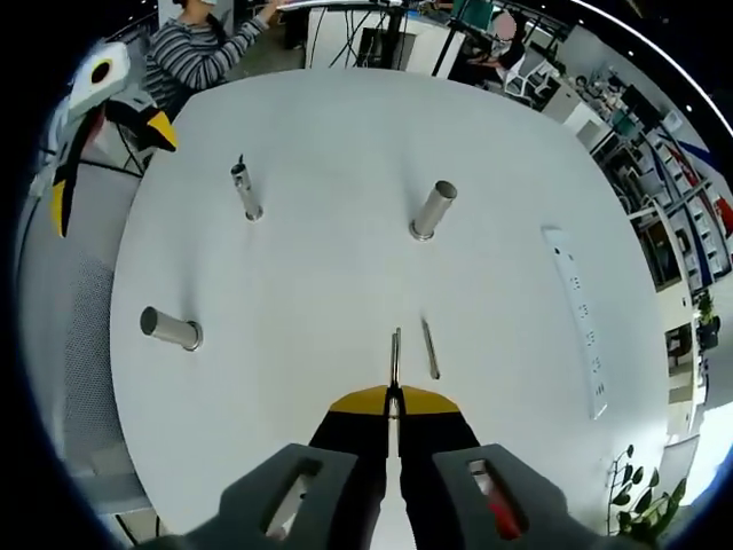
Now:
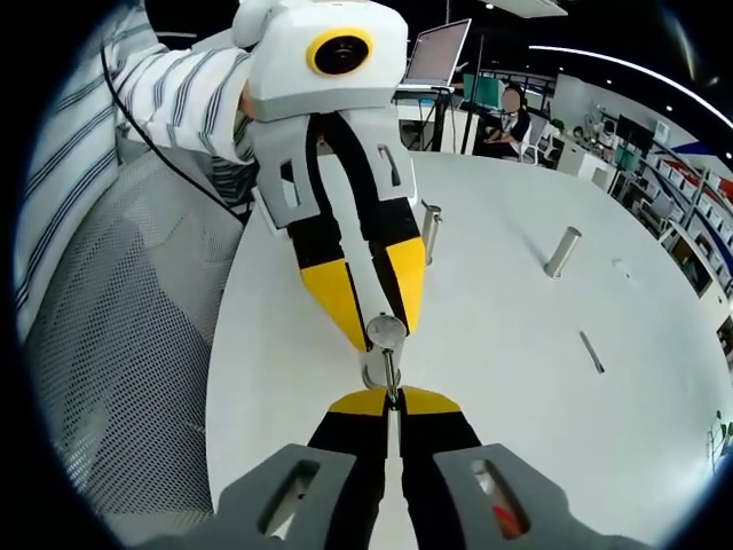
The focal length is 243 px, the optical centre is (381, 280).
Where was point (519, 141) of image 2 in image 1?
[506, 69]
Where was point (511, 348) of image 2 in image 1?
[309, 324]
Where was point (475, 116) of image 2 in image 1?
[461, 35]
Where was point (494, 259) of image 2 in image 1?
[341, 209]
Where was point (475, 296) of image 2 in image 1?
[293, 257]
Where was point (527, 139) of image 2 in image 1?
[516, 69]
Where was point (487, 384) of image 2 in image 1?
[271, 356]
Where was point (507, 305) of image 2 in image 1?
[327, 271]
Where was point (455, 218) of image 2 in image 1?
[323, 153]
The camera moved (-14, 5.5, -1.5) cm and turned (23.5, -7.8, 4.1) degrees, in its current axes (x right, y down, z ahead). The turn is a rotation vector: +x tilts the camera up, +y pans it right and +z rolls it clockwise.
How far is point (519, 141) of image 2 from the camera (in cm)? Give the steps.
Match in image 1: (506, 69)
Lens distortion: too large to triangulate
Depth by eye ≈ 176.5 cm
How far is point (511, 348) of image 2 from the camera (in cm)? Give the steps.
Match in image 1: (309, 324)
Lens distortion: too large to triangulate
Depth by eye ≈ 18.1 cm
